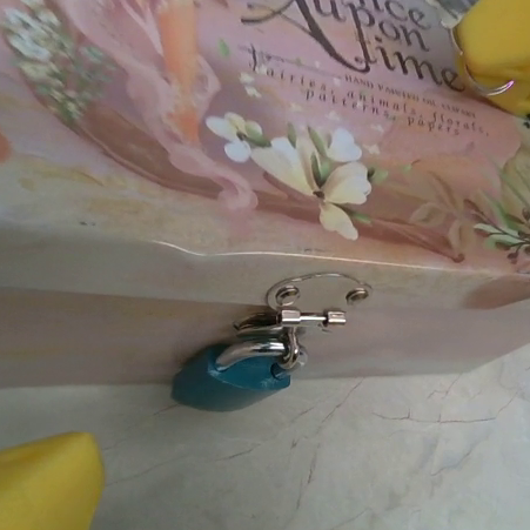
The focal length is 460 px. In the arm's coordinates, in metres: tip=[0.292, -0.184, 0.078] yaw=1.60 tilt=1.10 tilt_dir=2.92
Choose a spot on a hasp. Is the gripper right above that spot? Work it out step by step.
Hasp: pixel (310, 316)
Spot straight below the gripper: (236, 502)
Offset right in the image ≈ -0.006 m (measured in the arm's xy plane; from this camera angle, the point appears right of the landing spot)
Offset up in the image ≈ 0.028 m
Image right, in the arm's axes = (cos(yaw), sin(yaw)) = (cos(1.60), sin(1.60)) = (-0.029, 1.000)
Image up, in the arm's axes = (-sin(yaw), cos(yaw)) = (-1.000, -0.029)
Move = offset right × image right + offset up × image up = -0.006 × (-0.029, 1.000) + 0.028 × (-1.000, -0.029) = (-0.028, -0.007) m
New position = tip + move = (0.292, -0.184) + (-0.028, -0.007) = (0.264, -0.191) m
Distance to move = √((-0.028)² + (-0.007)²) = 0.029 m
Lined up (within 0.02 m)? 0.029 ≥ 0.02, so no
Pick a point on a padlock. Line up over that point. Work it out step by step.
Padlock: pixel (228, 378)
Spot straight below the gripper: (236, 502)
Offset right in the image ≈ -0.014 m
Offset up in the image ≈ 0.024 m
Image right, in the arm's axes = (cos(yaw), sin(yaw)) = (cos(1.60), sin(1.60)) = (-0.029, 1.000)
Image up, in the arm's axes = (-sin(yaw), cos(yaw)) = (-1.000, -0.029)
Move = offset right × image right + offset up × image up = -0.014 × (-0.029, 1.000) + 0.024 × (-1.000, -0.029) = (-0.024, -0.015) m
New position = tip + move = (0.292, -0.184) + (-0.024, -0.015) = (0.268, -0.199) m
Distance to move = √((-0.024)² + (-0.015)²) = 0.028 m
Lined up before the move (within 0.02 m)? 0.028 ≥ 0.02, so no
